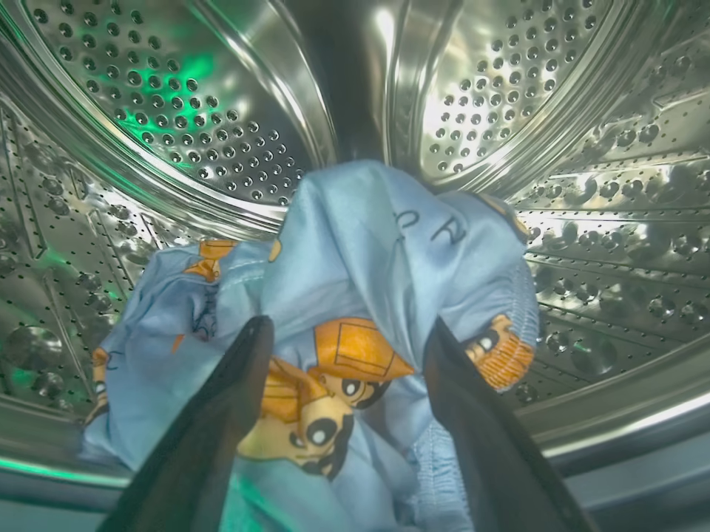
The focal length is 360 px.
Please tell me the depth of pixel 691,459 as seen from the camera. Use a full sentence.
Along the camera's viewing axis, pixel 691,459 is 4.2 inches out.
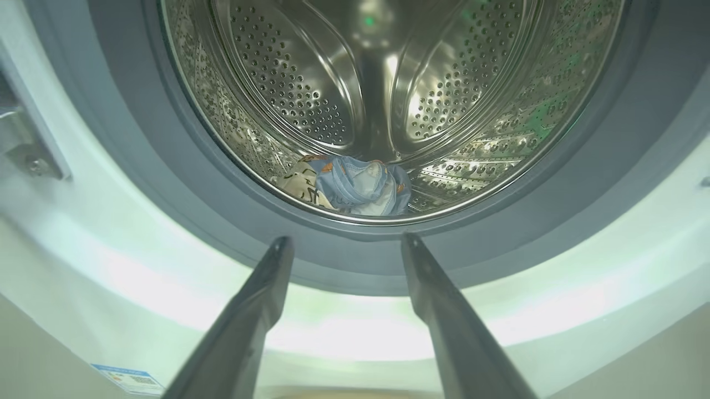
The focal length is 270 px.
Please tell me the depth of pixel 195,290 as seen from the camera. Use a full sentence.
Along the camera's viewing axis, pixel 195,290 is 7.8 inches out.
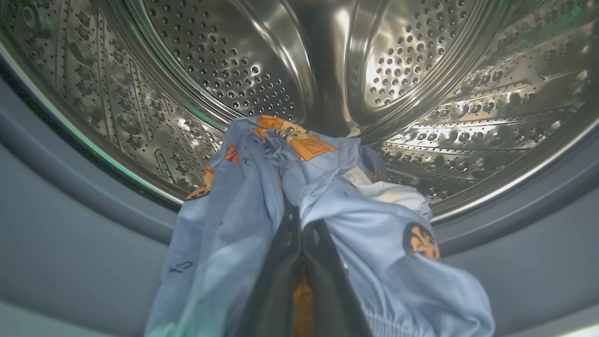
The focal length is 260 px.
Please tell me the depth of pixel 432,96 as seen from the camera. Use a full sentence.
Along the camera's viewing axis, pixel 432,96 is 15.0 inches out.
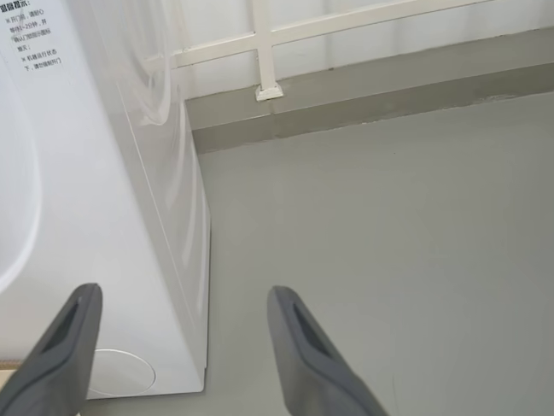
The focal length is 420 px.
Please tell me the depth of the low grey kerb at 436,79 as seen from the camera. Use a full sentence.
Along the camera's viewing axis, the low grey kerb at 436,79 is 40.9 inches out.
